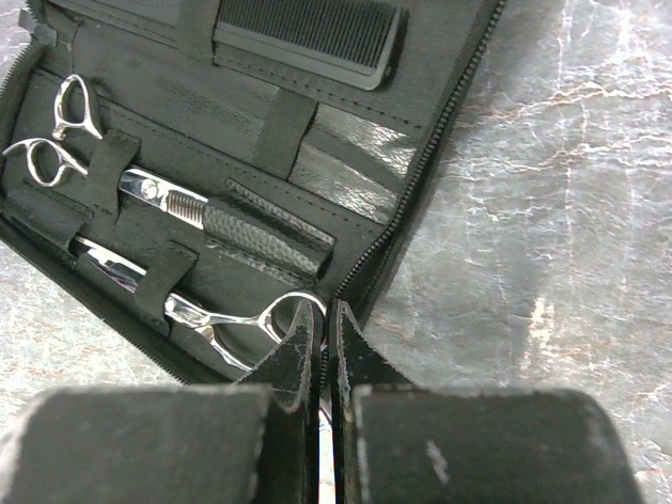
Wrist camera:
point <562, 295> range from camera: 136mm.
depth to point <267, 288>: 165mm.
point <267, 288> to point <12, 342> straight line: 173mm.
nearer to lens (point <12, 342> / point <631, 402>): Point <631, 402>.
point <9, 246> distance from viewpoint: 218mm.
